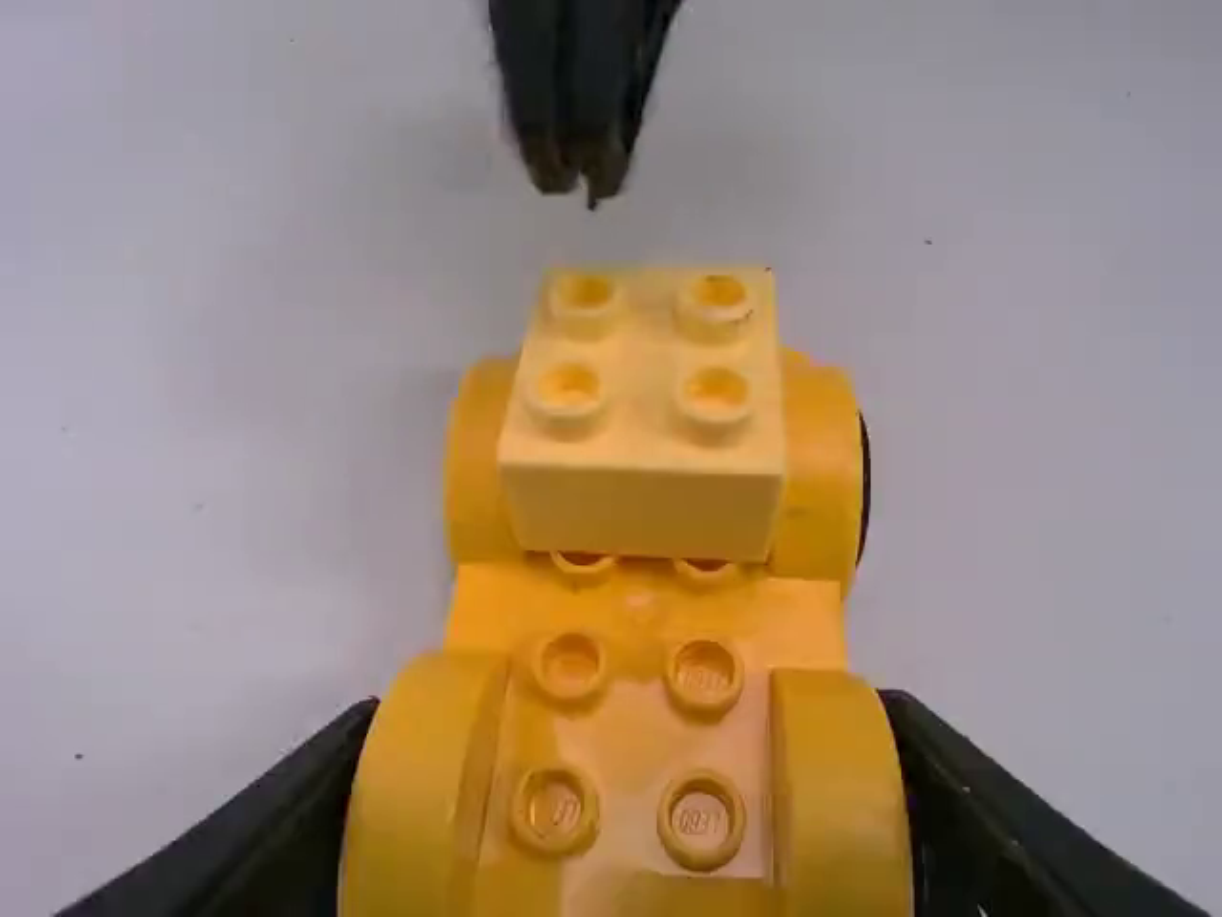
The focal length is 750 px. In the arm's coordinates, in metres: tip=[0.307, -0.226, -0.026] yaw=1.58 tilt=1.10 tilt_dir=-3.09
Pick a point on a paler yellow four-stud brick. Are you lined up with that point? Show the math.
Paler yellow four-stud brick: at (644, 449)
Spot straight below the gripper: (631, 736)
Offset right in the image ≈ 0.004 m
Offset up in the image ≈ 0.023 m
Image right, in the arm's axes = (cos(yaw), sin(yaw)) = (cos(1.58), sin(1.58)) = (-0.009, 1.000)
Image up, in the arm's axes = (-sin(yaw), cos(yaw)) = (-1.000, -0.009)
Move = offset right × image right + offset up × image up = 0.004 × (-0.009, 1.000) + 0.023 × (-1.000, -0.009) = (-0.023, 0.004) m
Goal = tip + move = (0.307, -0.226) + (-0.023, 0.004) = (0.284, -0.222) m
Length of the move = √((-0.023)² + 0.004²) = 0.023 m
Lined up (within 0.02 m)? 0.023 ≥ 0.02, so no
